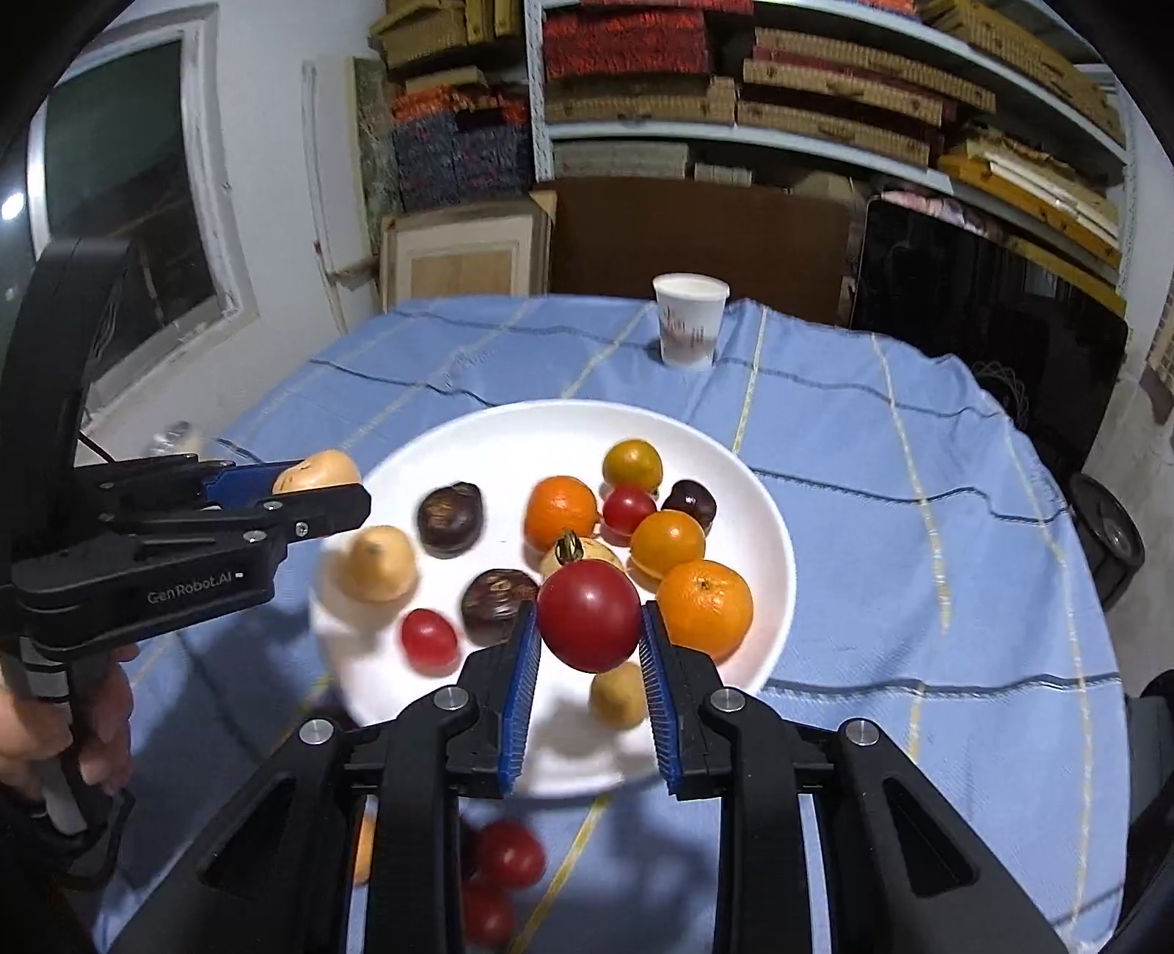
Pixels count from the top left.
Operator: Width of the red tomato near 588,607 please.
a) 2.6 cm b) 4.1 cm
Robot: a
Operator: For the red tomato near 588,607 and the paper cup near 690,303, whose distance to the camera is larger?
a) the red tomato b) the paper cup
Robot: b
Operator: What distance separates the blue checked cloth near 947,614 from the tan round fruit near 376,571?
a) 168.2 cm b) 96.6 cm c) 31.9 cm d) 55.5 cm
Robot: c
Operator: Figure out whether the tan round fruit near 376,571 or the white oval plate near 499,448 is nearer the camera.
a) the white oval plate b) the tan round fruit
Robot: b
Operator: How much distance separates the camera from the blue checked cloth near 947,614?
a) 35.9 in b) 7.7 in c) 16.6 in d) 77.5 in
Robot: b
